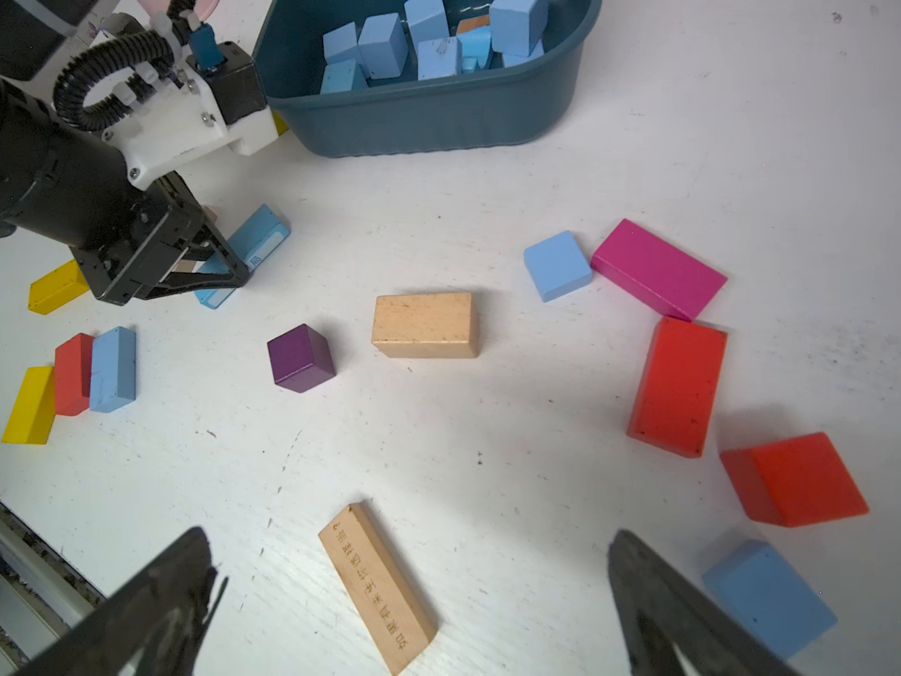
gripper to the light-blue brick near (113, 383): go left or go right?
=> Left.
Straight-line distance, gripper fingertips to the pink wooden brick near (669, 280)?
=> 19.3 centimetres.
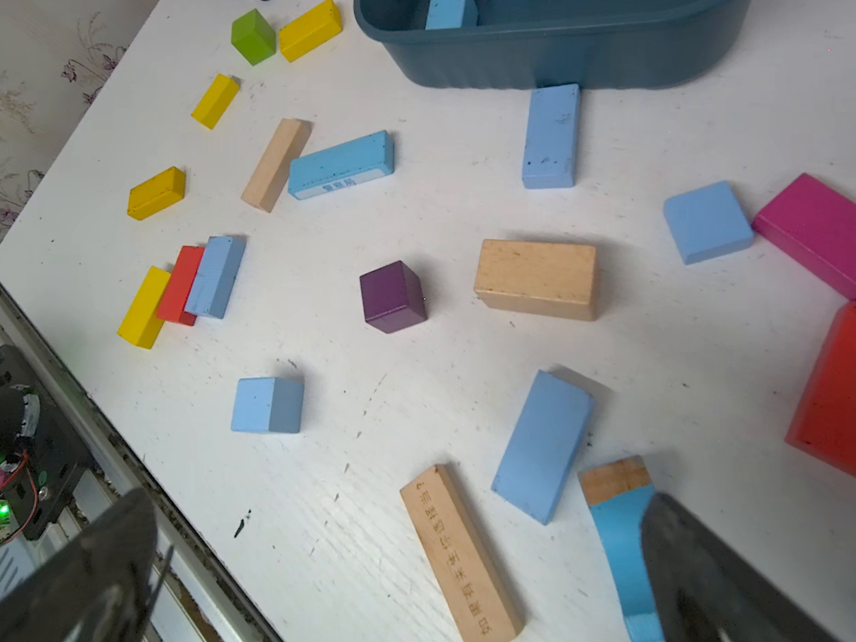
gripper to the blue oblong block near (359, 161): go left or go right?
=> Left.
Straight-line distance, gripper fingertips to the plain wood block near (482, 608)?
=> 15.6 centimetres.
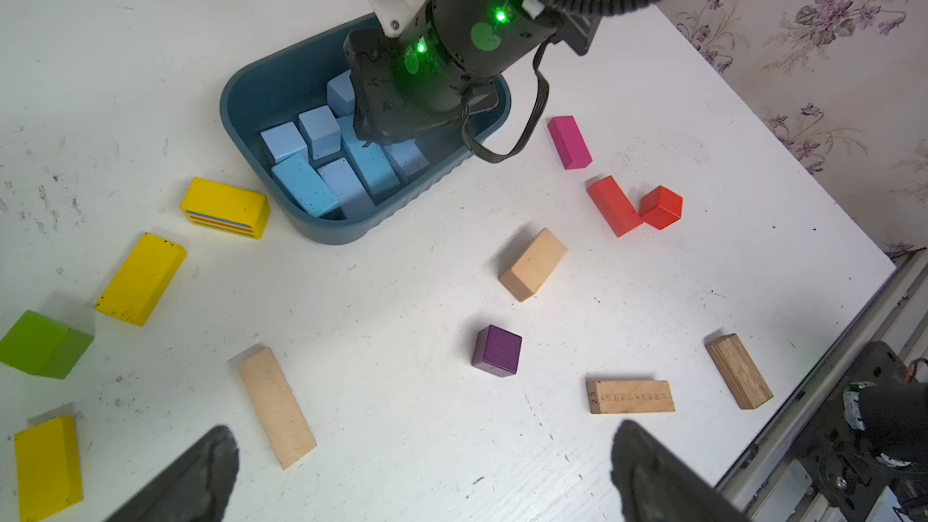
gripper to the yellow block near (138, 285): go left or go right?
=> Left.
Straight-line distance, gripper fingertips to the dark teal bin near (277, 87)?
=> 33.2 centimetres.
